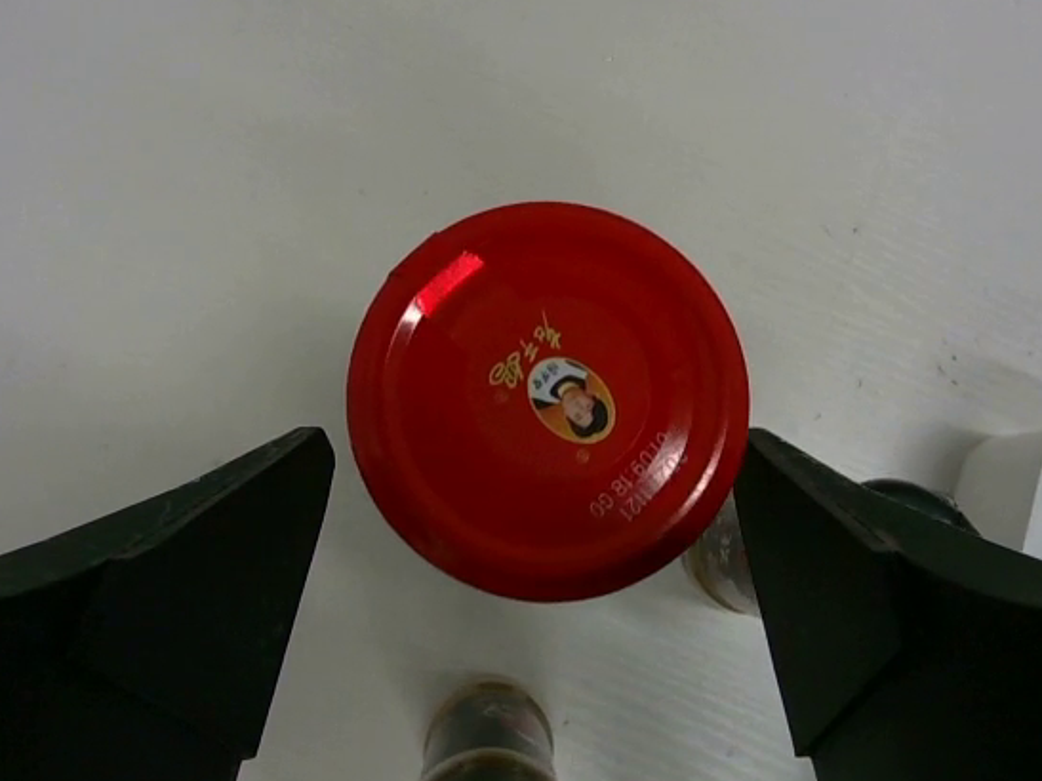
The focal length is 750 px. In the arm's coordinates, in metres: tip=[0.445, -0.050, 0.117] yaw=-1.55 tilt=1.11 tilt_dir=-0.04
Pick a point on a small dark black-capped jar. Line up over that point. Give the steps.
Small dark black-capped jar: pixel (486, 757)
Where the gripper would land: (528, 445)
Gap right in the image: about -0.006 m
Gap up in the image: about -0.063 m
Image right, in the arm's axes = (cos(yaw), sin(yaw)) = (cos(-1.55), sin(-1.55)) = (0.021, -1.000)
Image up, in the arm's axes = (-sin(yaw), cos(yaw)) = (1.000, 0.021)
Move = gap right * image right + gap up * image up = -0.006 * (0.021, -1.000) + (-0.063) * (1.000, 0.021) = (-0.063, 0.005) m
Target = tip + move = (0.445, -0.050) + (-0.063, 0.005) = (0.382, -0.045) m
Distance to move = sqrt((-0.063)^2 + 0.005^2) = 0.063 m
Already lined up (within 0.02 m)? 0.063 >= 0.02, so no
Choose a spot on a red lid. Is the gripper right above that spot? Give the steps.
Red lid: pixel (547, 391)
Where the gripper would land: (528, 445)
Gap right in the image: about 0.000 m
Gap up in the image: about 0.006 m
Image right, in the arm's axes = (cos(yaw), sin(yaw)) = (cos(-1.55), sin(-1.55)) = (0.021, -1.000)
Image up, in the arm's axes = (-sin(yaw), cos(yaw)) = (1.000, 0.021)
Move = gap right * image right + gap up * image up = 0.000 * (0.021, -1.000) + 0.006 * (1.000, 0.021) = (0.006, 0.000) m
Target = tip + move = (0.445, -0.050) + (0.006, 0.000) = (0.451, -0.050) m
Distance to move = sqrt(0.006^2 + 0.000^2) = 0.006 m
Lined up (within 0.02 m)? 0.006 < 0.02, so yes
